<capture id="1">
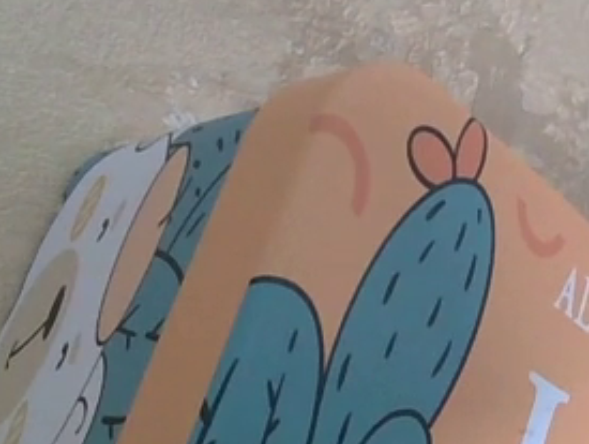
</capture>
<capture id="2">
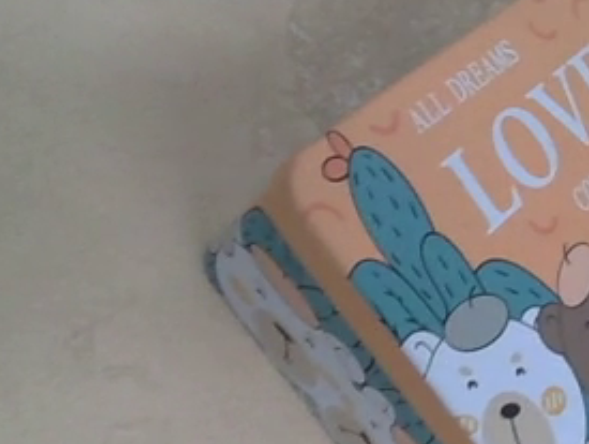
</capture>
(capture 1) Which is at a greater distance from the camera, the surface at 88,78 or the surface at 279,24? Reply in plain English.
Given the surface at 88,78 and the surface at 279,24, the farther one from the lens is the surface at 279,24.
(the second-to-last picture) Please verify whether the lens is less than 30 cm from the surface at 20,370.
Yes
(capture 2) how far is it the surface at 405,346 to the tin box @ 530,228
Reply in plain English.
The actual distance between the surface at 405,346 and the tin box @ 530,228 is close to 5.8 cm.
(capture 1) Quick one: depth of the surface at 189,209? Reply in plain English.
In camera coordinates, the surface at 189,209 has a depth of 10.8 cm.
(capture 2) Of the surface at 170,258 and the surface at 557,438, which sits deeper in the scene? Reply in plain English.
Checking the surface at 170,258 against the surface at 557,438, the farther from the camera turns out to be the surface at 170,258.
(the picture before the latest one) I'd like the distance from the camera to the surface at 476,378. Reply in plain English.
The distance from the camera to the surface at 476,378 is 10.3 cm.
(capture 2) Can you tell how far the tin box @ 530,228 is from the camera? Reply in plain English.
From the look of it, the tin box @ 530,228 is 23.8 cm from the camera.
